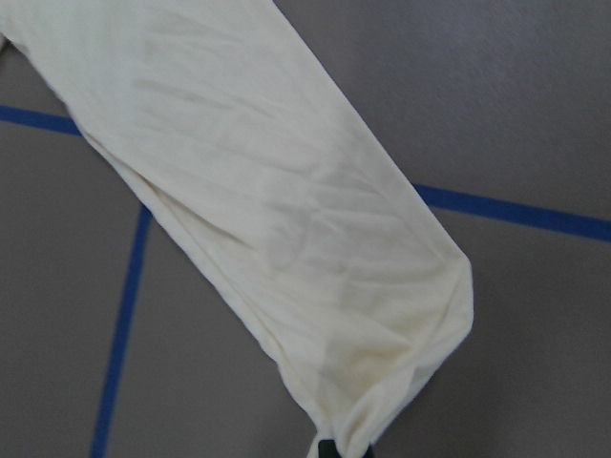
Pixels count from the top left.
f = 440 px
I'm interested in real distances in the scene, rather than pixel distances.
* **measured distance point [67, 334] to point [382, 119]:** 9.0 inches.
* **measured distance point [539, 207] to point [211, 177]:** 6.9 inches.
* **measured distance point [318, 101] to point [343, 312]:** 4.6 inches.
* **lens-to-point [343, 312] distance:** 9.2 inches.
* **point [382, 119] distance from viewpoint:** 9.4 inches.
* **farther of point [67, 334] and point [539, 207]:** Point [67, 334].
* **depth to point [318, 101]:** 9.7 inches.
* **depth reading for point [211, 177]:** 10.0 inches.
